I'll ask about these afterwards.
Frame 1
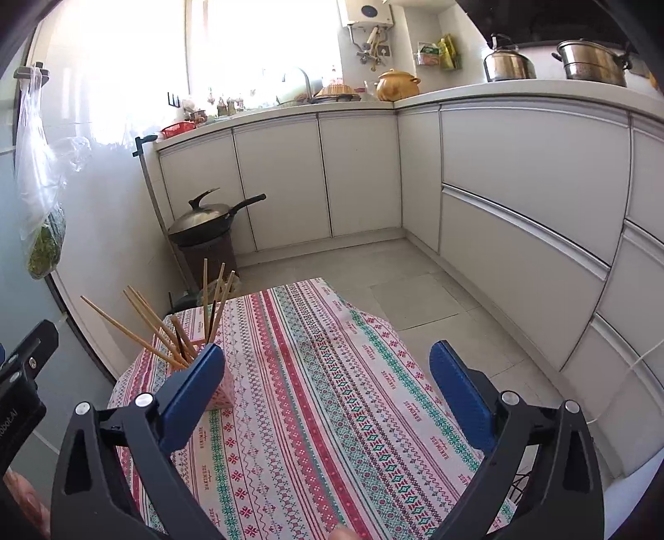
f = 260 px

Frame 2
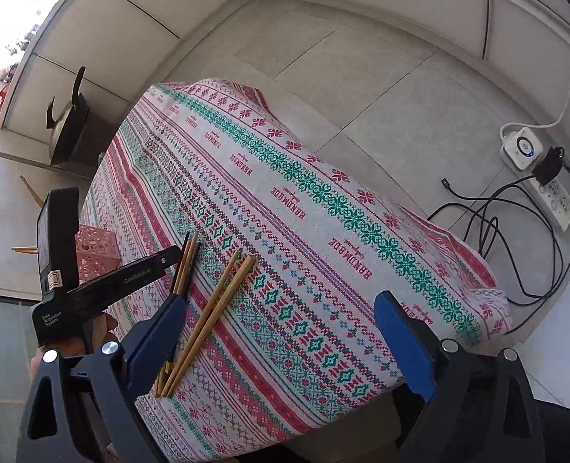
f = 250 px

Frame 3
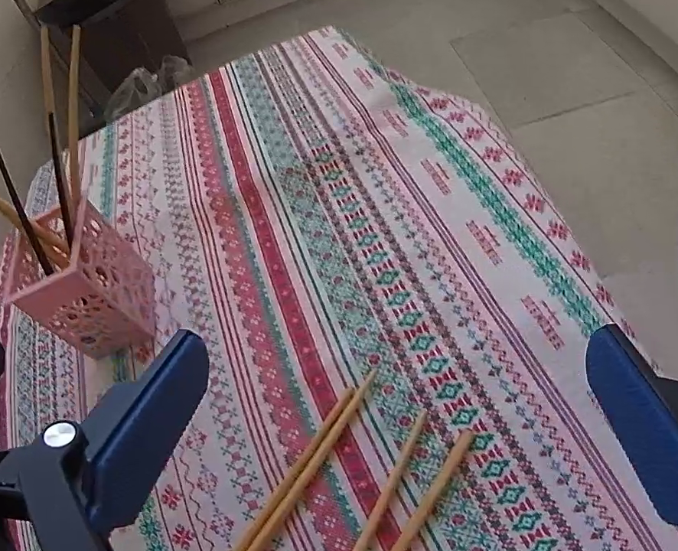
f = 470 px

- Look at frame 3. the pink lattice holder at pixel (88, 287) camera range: 0.278 metres
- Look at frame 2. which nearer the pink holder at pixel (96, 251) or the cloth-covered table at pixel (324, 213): the cloth-covered table
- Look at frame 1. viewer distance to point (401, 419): 0.305 metres
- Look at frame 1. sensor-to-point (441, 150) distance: 0.826 metres
